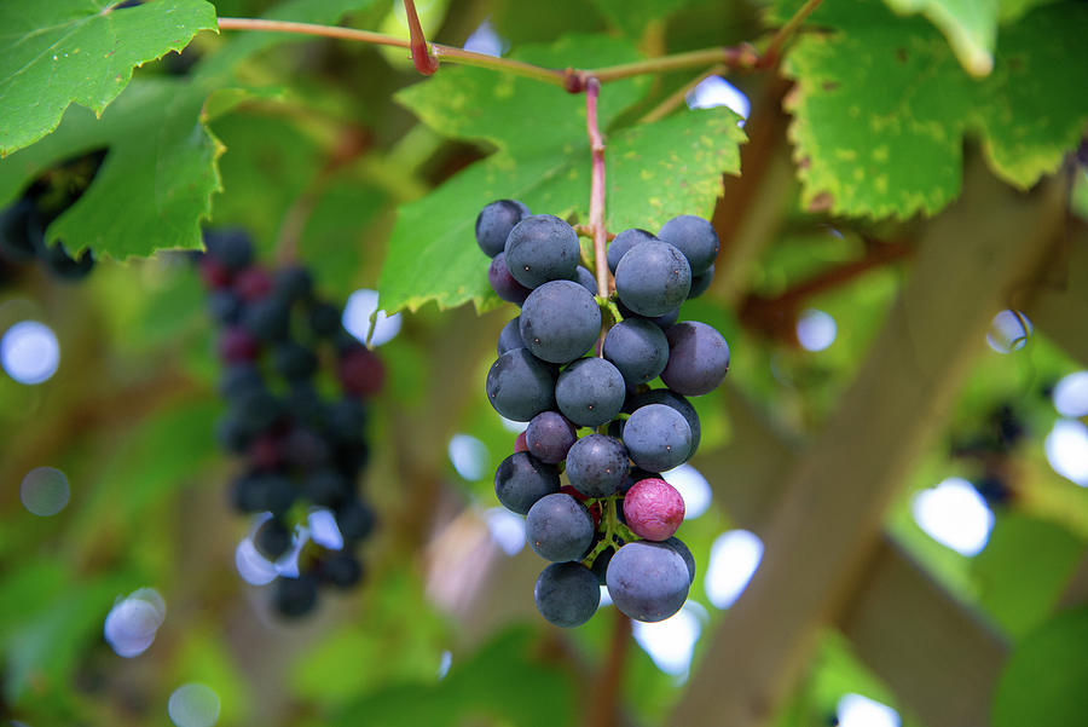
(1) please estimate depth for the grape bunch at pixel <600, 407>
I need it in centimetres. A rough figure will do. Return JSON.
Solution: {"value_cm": 25}
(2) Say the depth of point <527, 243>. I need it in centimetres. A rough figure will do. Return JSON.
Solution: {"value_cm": 26}
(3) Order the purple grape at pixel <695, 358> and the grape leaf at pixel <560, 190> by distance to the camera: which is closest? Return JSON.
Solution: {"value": "purple grape"}
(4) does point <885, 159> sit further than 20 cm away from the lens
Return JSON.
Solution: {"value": true}
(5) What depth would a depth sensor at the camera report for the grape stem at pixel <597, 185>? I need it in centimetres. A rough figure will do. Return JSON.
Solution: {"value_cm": 28}
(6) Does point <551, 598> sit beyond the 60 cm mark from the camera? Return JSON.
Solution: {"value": false}
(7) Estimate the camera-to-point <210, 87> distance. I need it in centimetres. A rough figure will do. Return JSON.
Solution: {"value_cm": 35}
